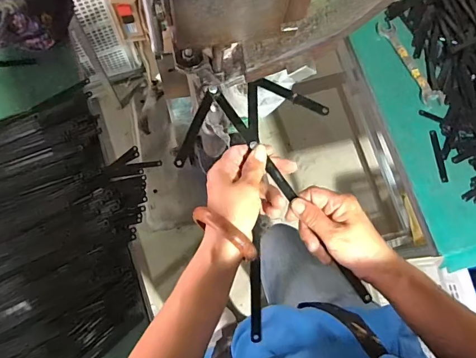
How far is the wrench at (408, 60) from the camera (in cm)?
76.3
